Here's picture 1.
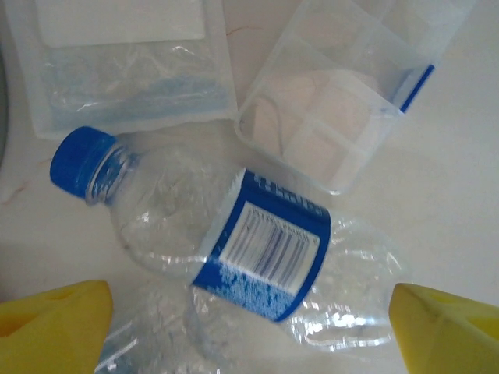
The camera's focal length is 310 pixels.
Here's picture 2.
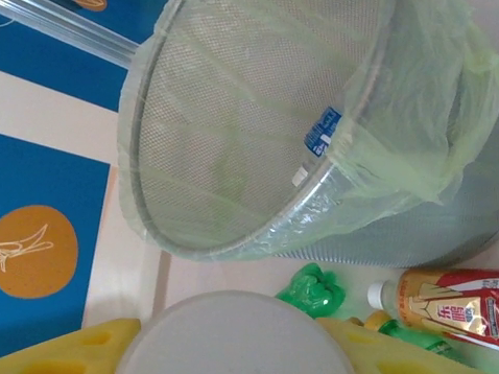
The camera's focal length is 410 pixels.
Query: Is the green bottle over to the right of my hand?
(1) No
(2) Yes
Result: (2)
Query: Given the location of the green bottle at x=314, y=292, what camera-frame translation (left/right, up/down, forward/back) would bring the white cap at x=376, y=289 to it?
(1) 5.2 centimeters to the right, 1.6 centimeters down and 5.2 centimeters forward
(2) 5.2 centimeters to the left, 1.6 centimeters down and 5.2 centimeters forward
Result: (2)
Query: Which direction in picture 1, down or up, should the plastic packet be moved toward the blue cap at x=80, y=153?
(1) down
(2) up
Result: (1)
